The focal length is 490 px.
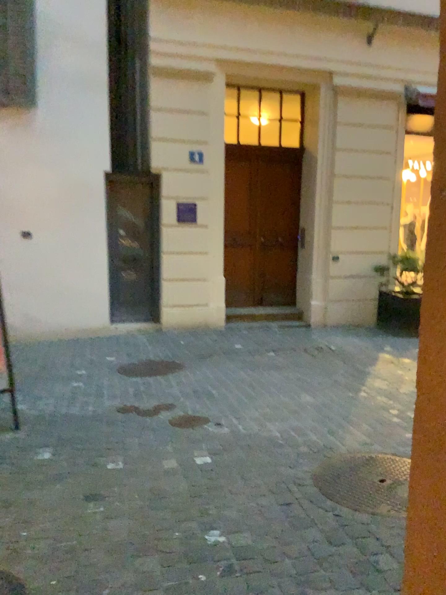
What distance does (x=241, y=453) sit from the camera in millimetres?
2928

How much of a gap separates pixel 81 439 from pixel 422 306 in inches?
109

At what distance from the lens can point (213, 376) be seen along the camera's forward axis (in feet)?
15.1

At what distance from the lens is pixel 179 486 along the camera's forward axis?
254 cm

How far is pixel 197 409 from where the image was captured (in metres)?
3.74

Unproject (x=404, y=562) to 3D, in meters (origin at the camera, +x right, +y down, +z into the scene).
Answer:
(0.37, 0.55, 1.00)

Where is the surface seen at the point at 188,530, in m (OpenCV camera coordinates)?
(-0.15, 1.04, 2.14)

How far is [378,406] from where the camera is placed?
3.71 metres

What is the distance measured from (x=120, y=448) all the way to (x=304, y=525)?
4.29 ft

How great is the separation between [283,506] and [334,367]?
9.03 ft

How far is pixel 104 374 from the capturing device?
188 inches

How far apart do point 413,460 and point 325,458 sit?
1.98 meters

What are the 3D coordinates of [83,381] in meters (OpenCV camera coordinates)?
(-1.28, 0.83, 4.55)

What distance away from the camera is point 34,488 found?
2553 mm

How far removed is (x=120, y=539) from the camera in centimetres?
208

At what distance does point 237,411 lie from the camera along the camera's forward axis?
367cm

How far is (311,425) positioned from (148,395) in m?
1.43
